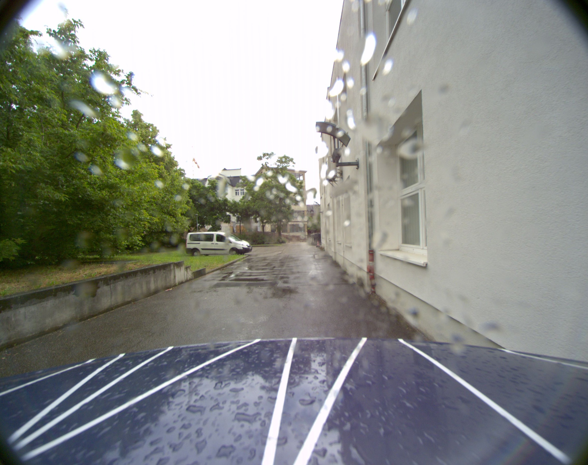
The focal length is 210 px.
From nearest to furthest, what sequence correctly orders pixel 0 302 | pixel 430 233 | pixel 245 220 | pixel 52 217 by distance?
pixel 430 233 → pixel 0 302 → pixel 52 217 → pixel 245 220

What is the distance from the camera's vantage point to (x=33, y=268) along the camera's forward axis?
608cm

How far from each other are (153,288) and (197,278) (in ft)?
7.46

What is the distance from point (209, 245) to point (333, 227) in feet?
31.9

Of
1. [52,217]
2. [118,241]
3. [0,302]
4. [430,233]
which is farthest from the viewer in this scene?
[118,241]

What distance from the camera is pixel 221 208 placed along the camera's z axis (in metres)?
30.7

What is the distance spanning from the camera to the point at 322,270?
29.0 feet

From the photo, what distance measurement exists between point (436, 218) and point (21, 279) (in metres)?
8.87

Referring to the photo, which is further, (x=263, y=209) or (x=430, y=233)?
(x=263, y=209)

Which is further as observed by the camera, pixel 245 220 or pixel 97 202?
pixel 245 220

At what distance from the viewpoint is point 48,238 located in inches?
249

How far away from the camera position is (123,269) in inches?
257

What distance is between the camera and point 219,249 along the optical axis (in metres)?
15.2

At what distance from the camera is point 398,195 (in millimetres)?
4279

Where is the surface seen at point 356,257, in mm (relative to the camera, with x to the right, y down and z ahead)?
(1737, 649, 5889)

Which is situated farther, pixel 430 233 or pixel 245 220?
pixel 245 220

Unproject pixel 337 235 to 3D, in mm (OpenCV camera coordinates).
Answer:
(1983, 49, 9684)

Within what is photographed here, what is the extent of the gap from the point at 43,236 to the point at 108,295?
13.0 ft

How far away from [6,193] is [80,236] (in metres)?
1.72

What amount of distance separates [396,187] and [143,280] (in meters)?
6.52

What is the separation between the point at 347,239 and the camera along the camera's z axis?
7632 millimetres

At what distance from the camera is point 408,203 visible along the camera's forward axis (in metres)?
3.88

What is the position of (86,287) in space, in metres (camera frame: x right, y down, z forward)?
(-4.19, 1.05, 4.15)
